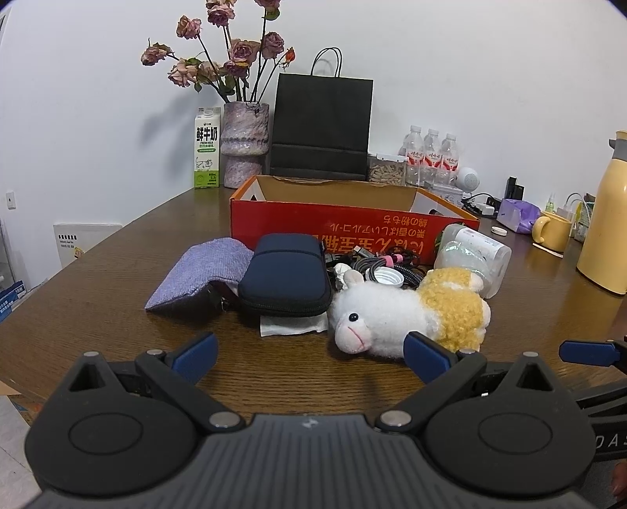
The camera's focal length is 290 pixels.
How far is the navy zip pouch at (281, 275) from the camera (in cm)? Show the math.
Real size ≈ 6.9 cm
Edge pixels: (244, 275), (327, 275)
Apparent size = 327 - 244 = 83 px
Distance from the camera = focal length · real size / apparent size = 290 · 6.9 / 83 = 24.1 cm
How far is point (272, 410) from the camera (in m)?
0.165
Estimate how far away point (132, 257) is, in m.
0.342
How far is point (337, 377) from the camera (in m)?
0.196
